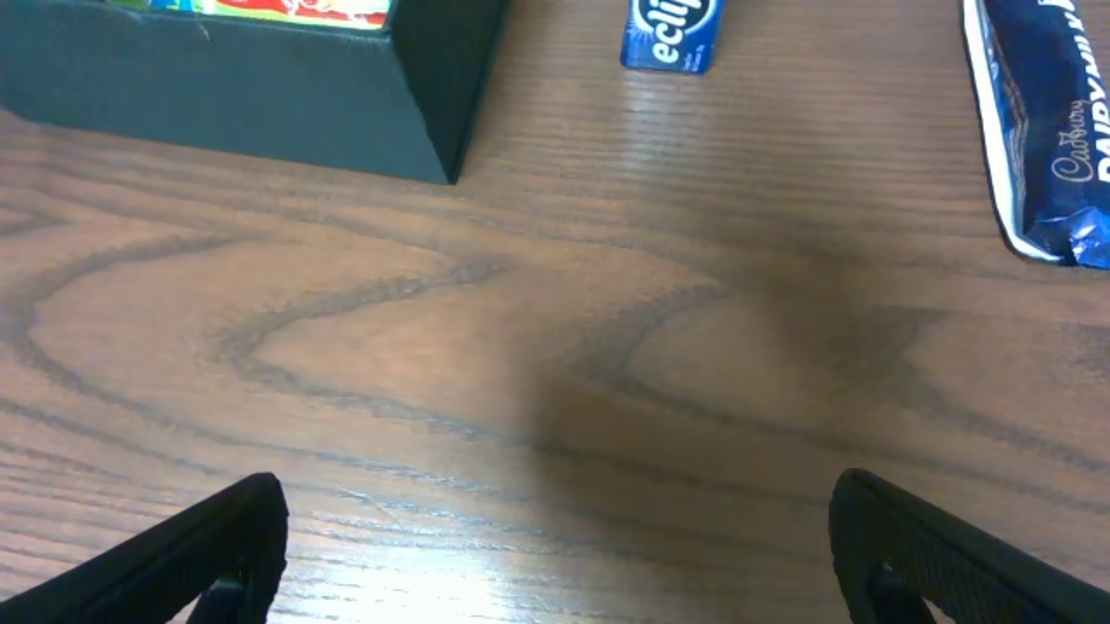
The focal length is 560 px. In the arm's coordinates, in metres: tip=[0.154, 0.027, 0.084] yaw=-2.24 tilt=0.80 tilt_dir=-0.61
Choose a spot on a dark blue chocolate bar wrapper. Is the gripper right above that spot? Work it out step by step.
Dark blue chocolate bar wrapper: pixel (1031, 54)
Spot straight below the gripper: (567, 521)
Gap right in the picture ≈ 0.179 m
Gap up in the picture ≈ 0.168 m
Picture right, in the arm's axes = (cos(yaw), sin(yaw)) = (cos(-2.24), sin(-2.24)) = (-0.620, -0.784)
Picture up, in the arm's axes = (-sin(yaw), cos(yaw)) = (0.784, -0.620)
Move = gap right × picture right + gap up × picture up = 0.179 × (-0.620, -0.784) + 0.168 × (0.784, -0.620) = (0.021, -0.244) m
Goal = tip + move = (0.154, 0.027) + (0.021, -0.244) = (0.175, -0.217) m
Distance to move = √(0.021² + (-0.244)²) = 0.245 m
Lined up (within 0.02 m)? 0.245 ≥ 0.02, so no
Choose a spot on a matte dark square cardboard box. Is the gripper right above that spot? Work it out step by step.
Matte dark square cardboard box: pixel (344, 97)
Spot straight below the gripper: (567, 521)
Gap right in the picture ≈ -0.073 m
Gap up in the picture ≈ 0.132 m
Picture right, in the arm's axes = (cos(yaw), sin(yaw)) = (cos(-2.24), sin(-2.24)) = (-0.620, -0.784)
Picture up, in the arm's axes = (-sin(yaw), cos(yaw)) = (0.784, -0.620)
Move = gap right × picture right + gap up × picture up = -0.073 × (-0.620, -0.784) + 0.132 × (0.784, -0.620) = (0.149, -0.025) m
Goal = tip + move = (0.154, 0.027) + (0.149, -0.025) = (0.303, 0.002) m
Distance to move = √(0.149² + (-0.025)²) = 0.151 m
Lined up (within 0.02 m)? 0.151 ≥ 0.02, so no
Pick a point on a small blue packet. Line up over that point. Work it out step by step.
Small blue packet: pixel (672, 28)
Spot straight below the gripper: (567, 521)
Gap right in the picture ≈ 0.044 m
Gap up in the picture ≈ 0.185 m
Picture right, in the arm's axes = (cos(yaw), sin(yaw)) = (cos(-2.24), sin(-2.24)) = (-0.620, -0.784)
Picture up, in the arm's axes = (-sin(yaw), cos(yaw)) = (0.784, -0.620)
Move = gap right × picture right + gap up × picture up = 0.044 × (-0.620, -0.784) + 0.185 × (0.784, -0.620) = (0.118, -0.149) m
Goal = tip + move = (0.154, 0.027) + (0.118, -0.149) = (0.272, -0.122) m
Distance to move = √(0.118² + (-0.149)²) = 0.190 m
Lined up before the move (within 0.02 m)? 0.190 ≥ 0.02, so no
